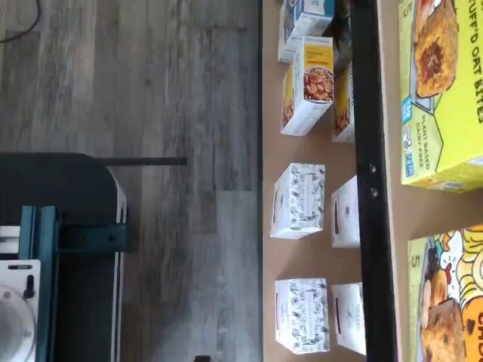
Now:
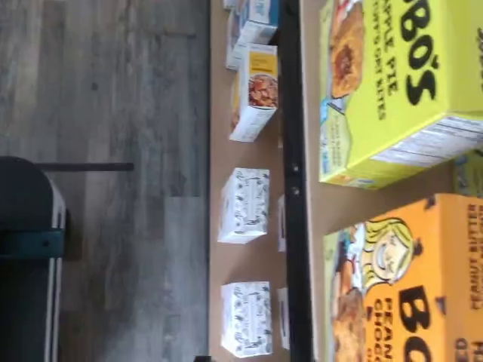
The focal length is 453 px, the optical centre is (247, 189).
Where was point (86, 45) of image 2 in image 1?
[140, 42]
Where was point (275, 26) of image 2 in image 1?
[331, 17]
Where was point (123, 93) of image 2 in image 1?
[176, 89]
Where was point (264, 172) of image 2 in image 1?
[320, 167]
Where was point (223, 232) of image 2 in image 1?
[278, 227]
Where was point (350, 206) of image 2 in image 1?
[434, 209]
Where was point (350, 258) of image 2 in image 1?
[444, 267]
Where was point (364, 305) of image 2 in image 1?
[464, 318]
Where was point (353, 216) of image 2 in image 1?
[438, 221]
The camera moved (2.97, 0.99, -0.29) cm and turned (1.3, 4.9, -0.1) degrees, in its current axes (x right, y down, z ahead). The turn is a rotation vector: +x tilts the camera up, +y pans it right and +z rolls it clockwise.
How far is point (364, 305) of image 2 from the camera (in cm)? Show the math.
Match in image 1: (464, 318)
Lens distortion: small
Without the rotation = (464, 318) rotated by (-1.3, -4.9, 0.1) degrees = (419, 325)
Shift in x = 419 − 364 = 55 px
Pixels from centre = 419 − 247 = 172 px
Depth = (focal length × move right − pixels from centre × move ahead) / shift = (453 × 2.97 − 172 × (-0.29)) / 55 = (1345.41 − (-49.88)) / 55 = 1395.29 / 55 = 25.4 cm
